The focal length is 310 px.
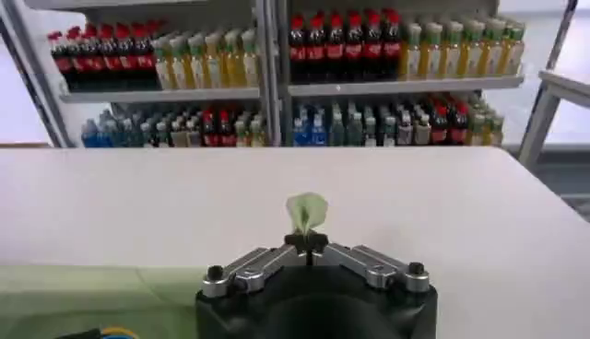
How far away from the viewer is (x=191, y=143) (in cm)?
135.7

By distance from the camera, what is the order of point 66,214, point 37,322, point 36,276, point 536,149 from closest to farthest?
point 37,322 → point 36,276 → point 66,214 → point 536,149

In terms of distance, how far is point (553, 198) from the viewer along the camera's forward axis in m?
0.395

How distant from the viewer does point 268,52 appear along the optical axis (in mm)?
1061

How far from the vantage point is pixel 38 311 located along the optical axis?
0.278 meters

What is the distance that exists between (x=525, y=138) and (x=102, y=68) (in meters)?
1.666

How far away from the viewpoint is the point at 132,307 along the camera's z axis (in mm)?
279

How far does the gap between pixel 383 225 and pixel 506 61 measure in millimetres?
1107

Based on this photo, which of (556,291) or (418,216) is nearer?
(556,291)

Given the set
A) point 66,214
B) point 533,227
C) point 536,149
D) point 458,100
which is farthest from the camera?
point 458,100

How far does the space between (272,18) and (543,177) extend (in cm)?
182.6

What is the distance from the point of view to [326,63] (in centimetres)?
118.6

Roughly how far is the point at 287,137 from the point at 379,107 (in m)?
0.447

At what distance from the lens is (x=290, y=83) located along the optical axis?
1209mm

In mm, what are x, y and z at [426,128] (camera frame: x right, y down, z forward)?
(515, -190, 1228)

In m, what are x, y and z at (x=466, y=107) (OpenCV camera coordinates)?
(0.681, -0.276, 1.228)

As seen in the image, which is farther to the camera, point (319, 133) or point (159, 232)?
point (319, 133)

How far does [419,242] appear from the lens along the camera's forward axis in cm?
33.6

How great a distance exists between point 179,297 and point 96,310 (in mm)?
75

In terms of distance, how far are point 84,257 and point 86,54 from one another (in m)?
1.223

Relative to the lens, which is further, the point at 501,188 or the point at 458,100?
the point at 458,100

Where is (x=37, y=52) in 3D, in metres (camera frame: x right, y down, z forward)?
(-1.609, -0.760, 1.862)

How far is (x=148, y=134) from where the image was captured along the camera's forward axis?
1359 mm
